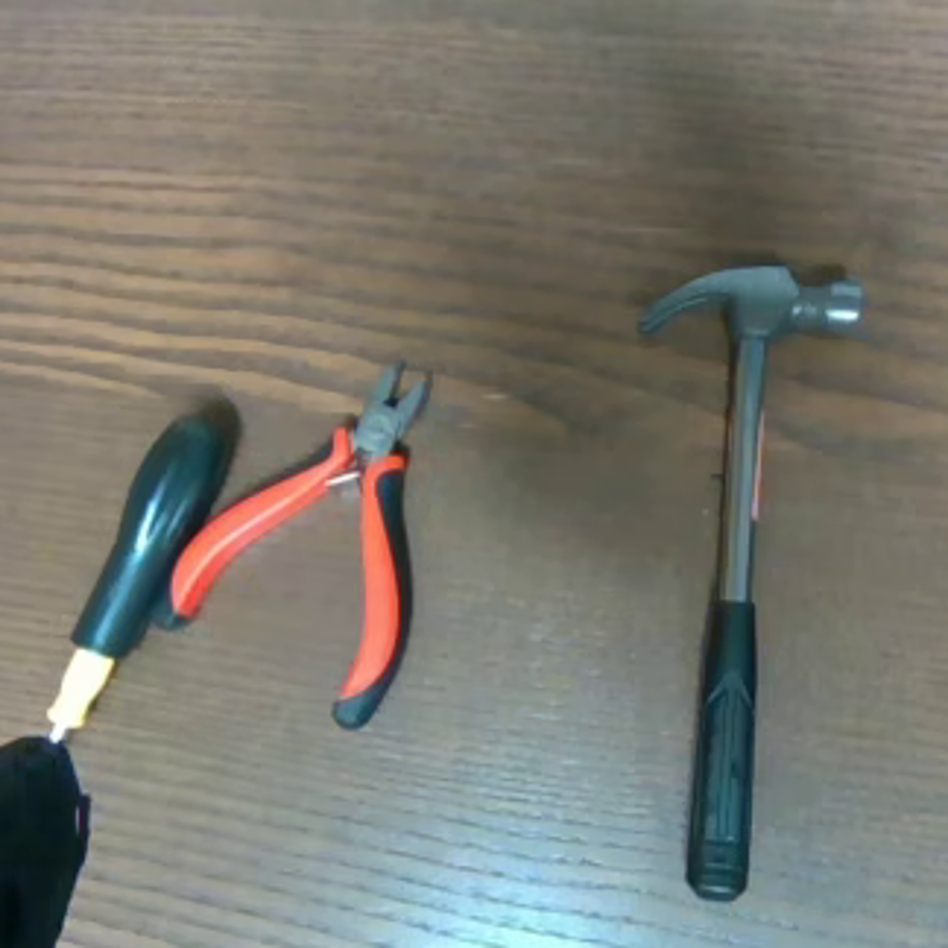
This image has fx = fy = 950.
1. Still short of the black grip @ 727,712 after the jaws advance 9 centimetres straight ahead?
yes
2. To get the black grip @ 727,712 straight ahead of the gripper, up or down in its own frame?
down
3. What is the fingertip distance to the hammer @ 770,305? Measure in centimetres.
22.2 centimetres
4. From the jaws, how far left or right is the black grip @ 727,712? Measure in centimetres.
5.1 centimetres right
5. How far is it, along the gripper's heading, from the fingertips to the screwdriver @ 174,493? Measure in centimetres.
18.2 centimetres
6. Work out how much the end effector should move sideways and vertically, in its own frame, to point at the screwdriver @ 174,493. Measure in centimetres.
11.2 centimetres left, 6.2 centimetres down
